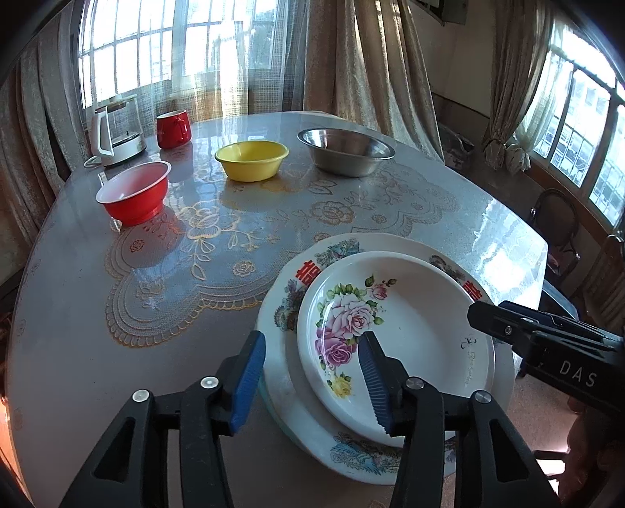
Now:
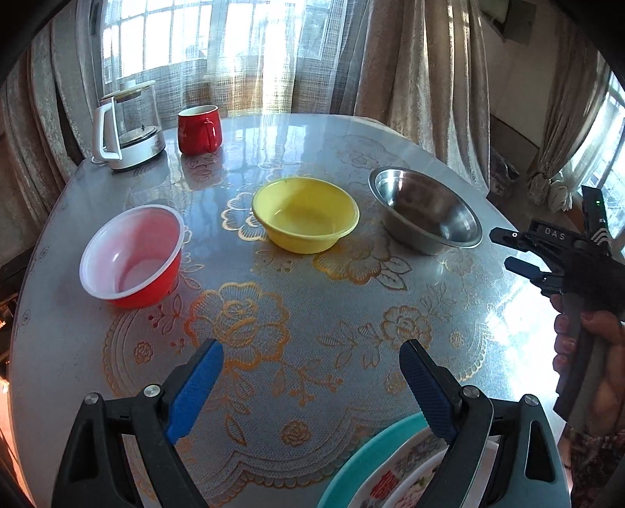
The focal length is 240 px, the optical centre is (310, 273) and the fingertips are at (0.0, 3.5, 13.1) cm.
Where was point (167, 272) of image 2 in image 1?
[157, 188]
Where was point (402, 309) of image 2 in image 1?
[328, 202]
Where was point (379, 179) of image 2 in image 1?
[306, 136]
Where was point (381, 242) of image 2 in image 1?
[313, 174]
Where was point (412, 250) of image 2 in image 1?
[338, 176]
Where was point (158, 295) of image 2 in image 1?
[150, 213]
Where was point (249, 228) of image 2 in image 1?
[214, 176]
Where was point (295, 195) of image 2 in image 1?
[244, 149]
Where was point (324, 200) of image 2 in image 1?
[264, 148]
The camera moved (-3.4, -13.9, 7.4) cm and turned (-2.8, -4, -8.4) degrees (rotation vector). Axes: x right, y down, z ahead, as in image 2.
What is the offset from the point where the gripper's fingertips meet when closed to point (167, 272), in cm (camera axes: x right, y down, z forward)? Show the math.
Same point in image 1: (157, 188)
Lens distortion: too large to triangulate
Estimated depth ≈ 16.4 cm
Right of the camera ≈ -11.2 cm
Down from the camera ≈ -0.1 cm
From the fingertips = (right, down, depth) − fingertips = (-11.2, -0.1, 16.4) − (0.0, 3.5, 13.1) = (-11.2, -3.6, 3.3) cm
Is that point where the fingertips would close? no
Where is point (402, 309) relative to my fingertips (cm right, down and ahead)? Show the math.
Same point in image 1: (328, 202)
Lens distortion: small
Without the rotation = (328, 202) rotated by (2.8, 4, 8.4) degrees = (357, 193)
Disparity in y = 193 − 309 = -116 px
Pixels from centre = 193 − 273 = -80 px
Depth = (focal length × move down − pixels from centre × move ahead) ÷ disparity = (240 × (-13.9) − (-80) × 7.4) ÷ (-116) = (-3336 − (-592)) ÷ (-116) = -2744 ÷ (-116) = 23.7 cm
Right of the camera ≈ 9.7 cm
Down from the camera ≈ 3.8 cm
From the fingertips = (right, down, depth) − fingertips = (9.7, 3.8, 23.7) − (0.0, 3.5, 13.1) = (9.7, 0.3, 10.6) cm
Is that point where the fingertips would close? no
